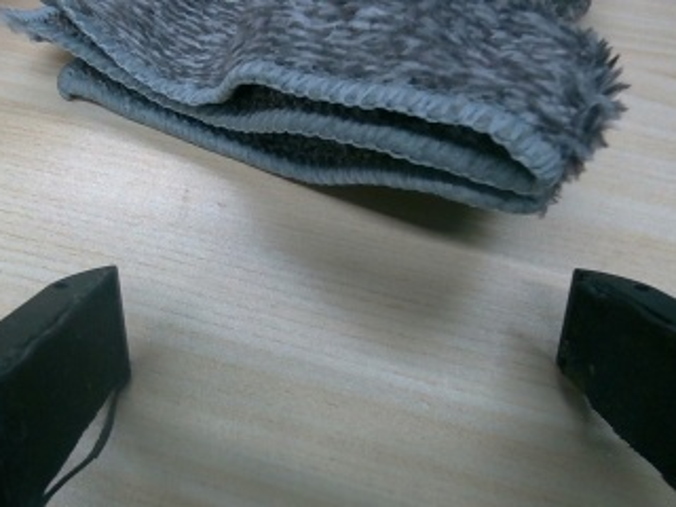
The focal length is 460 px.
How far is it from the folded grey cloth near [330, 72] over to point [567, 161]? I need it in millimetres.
44
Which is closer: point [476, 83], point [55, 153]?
point [476, 83]
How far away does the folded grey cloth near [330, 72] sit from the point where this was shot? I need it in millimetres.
86
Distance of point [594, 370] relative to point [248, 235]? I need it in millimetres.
75
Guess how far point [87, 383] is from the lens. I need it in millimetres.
68
